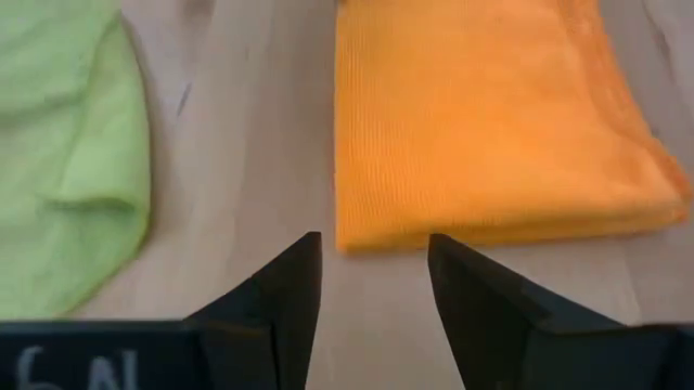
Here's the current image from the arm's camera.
Input: Estimate the distance that separates the surface at column 339, row 198 and the surface at column 565, row 141. I need it in metres.
Output: 0.109
Input: whether the surface at column 395, row 165 is farther from the viewer than the surface at column 431, row 23
Output: No
Input: What's the spatial distance between the surface at column 539, row 283 and the surface at column 395, row 165? I need it in metres.
Output: 0.083
Input: Measure the straight-line distance from the surface at column 111, row 56 to the surface at column 652, row 180. I need it in metres.
Output: 0.309
Input: distance camera the surface at column 339, row 198
I need it in metres.
Output: 0.169
Input: From this vantage point, how far off is the surface at column 652, row 180? I need it in metres.
Output: 0.150
